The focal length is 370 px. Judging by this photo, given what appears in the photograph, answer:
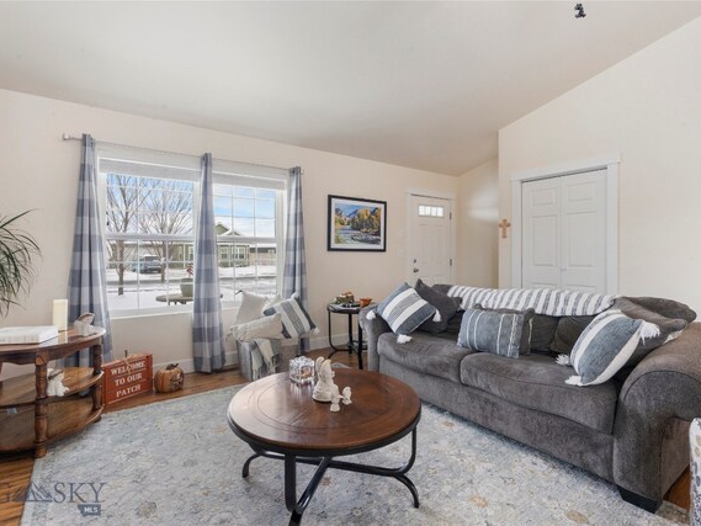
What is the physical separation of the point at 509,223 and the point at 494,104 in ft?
4.45

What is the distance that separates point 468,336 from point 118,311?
9.55 ft

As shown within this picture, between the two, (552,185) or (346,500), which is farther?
(552,185)

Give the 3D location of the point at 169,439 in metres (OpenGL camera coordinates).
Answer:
(-1.09, -1.06, -2.24)

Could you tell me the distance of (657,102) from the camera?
328cm

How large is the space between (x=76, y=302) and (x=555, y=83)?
4648mm

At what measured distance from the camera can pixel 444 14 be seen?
8.34ft

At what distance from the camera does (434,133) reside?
427 centimetres

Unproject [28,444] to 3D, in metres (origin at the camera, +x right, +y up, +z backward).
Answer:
(-1.78, -1.00, -2.06)

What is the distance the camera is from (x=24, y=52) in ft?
7.86

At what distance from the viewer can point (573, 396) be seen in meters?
1.84

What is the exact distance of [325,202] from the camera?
4.39 meters

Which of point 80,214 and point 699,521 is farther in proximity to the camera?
point 80,214

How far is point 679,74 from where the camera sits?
3139 millimetres

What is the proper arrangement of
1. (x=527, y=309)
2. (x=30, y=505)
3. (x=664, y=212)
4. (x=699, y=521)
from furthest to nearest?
1. (x=664, y=212)
2. (x=527, y=309)
3. (x=30, y=505)
4. (x=699, y=521)

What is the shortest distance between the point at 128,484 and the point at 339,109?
3.22m

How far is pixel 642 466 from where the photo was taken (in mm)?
1616

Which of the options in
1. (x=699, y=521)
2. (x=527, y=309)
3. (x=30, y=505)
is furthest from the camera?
(x=527, y=309)

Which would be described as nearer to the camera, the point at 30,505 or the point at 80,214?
the point at 30,505

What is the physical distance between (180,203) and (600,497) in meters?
3.68

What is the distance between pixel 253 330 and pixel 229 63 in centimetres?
211

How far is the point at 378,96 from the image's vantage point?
3432 millimetres

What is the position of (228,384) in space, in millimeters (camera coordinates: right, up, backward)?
(-1040, -1039, -3178)
